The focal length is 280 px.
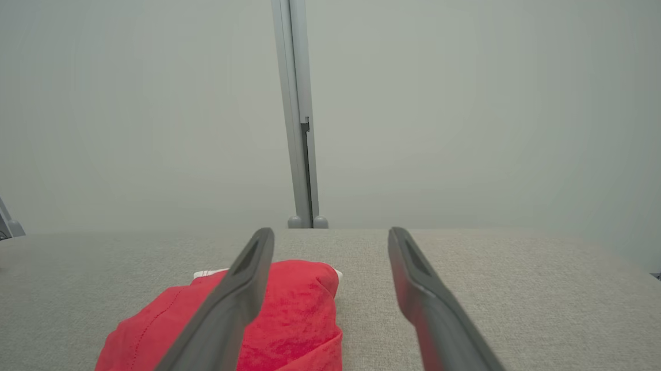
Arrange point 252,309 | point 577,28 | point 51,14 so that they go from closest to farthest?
point 252,309 → point 577,28 → point 51,14

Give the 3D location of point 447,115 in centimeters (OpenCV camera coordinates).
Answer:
(25.9, -15.5, 64.8)

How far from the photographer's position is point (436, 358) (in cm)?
6.1

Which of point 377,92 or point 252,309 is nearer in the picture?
point 252,309

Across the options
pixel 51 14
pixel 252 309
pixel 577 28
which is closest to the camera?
pixel 252 309

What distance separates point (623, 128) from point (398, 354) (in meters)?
0.755

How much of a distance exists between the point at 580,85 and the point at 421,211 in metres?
0.418

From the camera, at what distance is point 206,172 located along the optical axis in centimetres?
75.0

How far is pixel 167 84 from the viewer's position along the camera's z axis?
68.6 cm

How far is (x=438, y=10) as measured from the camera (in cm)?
58.9

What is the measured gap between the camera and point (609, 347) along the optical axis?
8.17 inches

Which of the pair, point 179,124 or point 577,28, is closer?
point 577,28

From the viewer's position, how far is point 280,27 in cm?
63.0

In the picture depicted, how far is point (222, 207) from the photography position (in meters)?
0.782

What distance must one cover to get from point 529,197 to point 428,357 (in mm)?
769

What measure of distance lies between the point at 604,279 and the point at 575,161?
466 mm

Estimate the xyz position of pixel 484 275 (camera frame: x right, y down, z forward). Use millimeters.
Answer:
(166, 98, 300)

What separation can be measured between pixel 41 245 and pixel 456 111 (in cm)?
81.8

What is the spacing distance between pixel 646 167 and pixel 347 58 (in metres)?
0.720

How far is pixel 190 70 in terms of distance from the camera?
26.42 inches

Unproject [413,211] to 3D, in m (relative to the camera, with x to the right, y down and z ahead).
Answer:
(0.215, 0.068, 0.731)

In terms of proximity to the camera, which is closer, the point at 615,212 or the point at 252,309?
the point at 252,309

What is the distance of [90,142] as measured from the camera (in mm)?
749
